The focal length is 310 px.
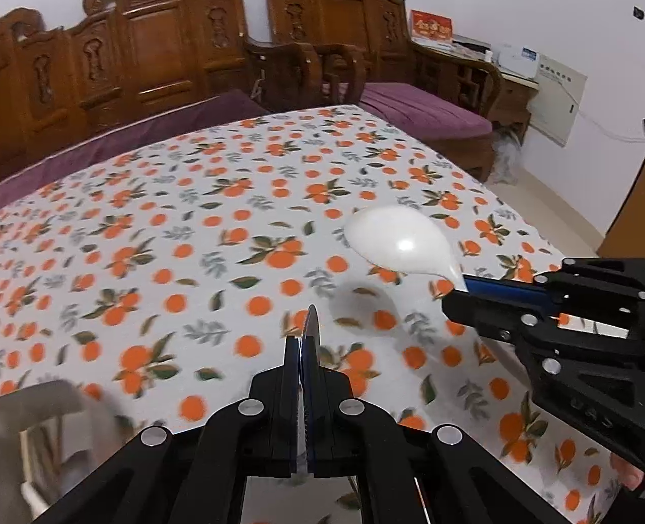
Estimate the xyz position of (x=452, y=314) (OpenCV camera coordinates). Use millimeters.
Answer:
(67, 26, 149)

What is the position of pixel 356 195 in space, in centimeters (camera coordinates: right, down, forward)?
(4.4, -8.5, 39.1)

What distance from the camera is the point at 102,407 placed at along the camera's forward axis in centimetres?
16.6

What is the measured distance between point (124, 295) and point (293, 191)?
237 millimetres

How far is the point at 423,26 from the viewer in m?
1.21

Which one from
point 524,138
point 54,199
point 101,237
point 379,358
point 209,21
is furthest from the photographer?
point 524,138

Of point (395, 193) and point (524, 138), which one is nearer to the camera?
point (395, 193)

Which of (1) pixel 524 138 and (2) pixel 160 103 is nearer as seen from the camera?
(2) pixel 160 103

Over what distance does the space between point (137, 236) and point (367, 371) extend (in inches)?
11.52

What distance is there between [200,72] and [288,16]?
17.22 inches

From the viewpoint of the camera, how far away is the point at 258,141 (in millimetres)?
494

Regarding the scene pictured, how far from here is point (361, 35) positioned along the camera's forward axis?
1139mm

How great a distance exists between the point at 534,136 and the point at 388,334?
1.72 m

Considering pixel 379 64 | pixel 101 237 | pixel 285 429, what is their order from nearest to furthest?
1. pixel 285 429
2. pixel 101 237
3. pixel 379 64

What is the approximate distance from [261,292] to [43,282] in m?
0.28

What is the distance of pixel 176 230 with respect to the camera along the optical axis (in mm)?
329

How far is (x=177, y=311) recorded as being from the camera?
0.26m

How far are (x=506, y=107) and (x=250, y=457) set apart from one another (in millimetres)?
1671

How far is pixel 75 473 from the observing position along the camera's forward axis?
13.5 centimetres

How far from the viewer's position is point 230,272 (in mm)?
290

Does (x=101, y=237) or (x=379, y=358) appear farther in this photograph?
(x=101, y=237)

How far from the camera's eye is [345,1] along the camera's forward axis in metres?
1.02

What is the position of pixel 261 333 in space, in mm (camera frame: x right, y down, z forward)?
(-49, 58, 247)
